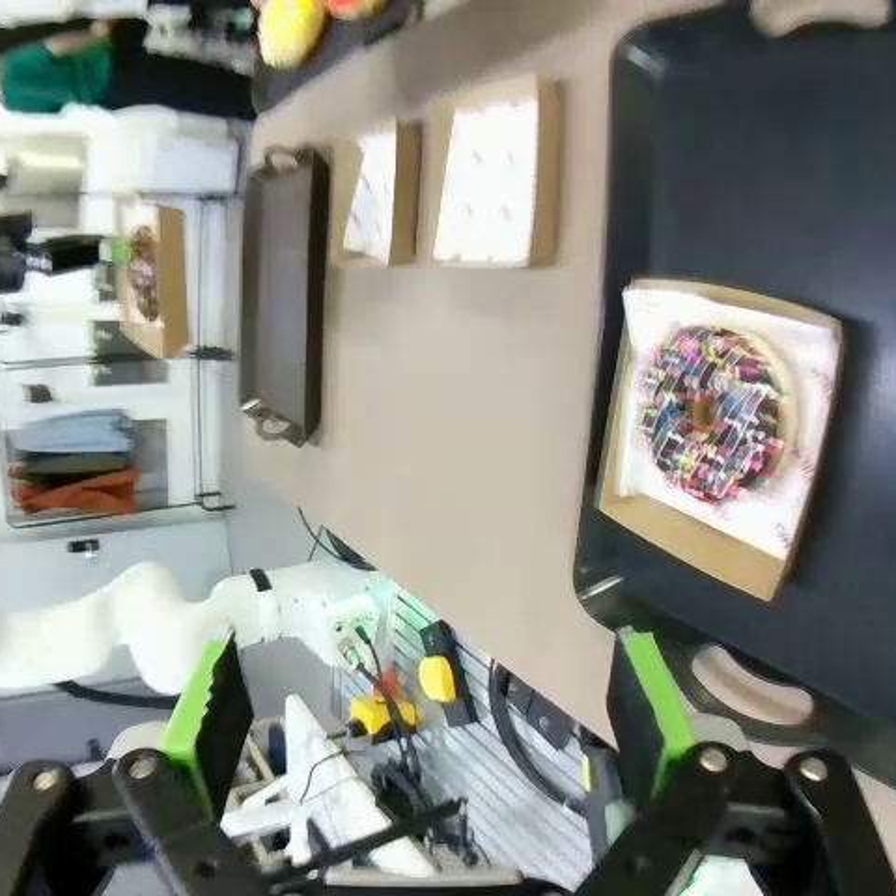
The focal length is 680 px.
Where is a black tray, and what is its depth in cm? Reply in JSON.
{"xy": [284, 262], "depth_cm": 88.0}
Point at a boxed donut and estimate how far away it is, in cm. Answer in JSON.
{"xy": [728, 372], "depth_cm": 31.3}
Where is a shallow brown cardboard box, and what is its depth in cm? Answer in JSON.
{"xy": [719, 555], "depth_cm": 33.8}
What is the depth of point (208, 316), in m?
3.97
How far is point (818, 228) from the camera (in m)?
0.29
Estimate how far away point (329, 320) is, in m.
0.80
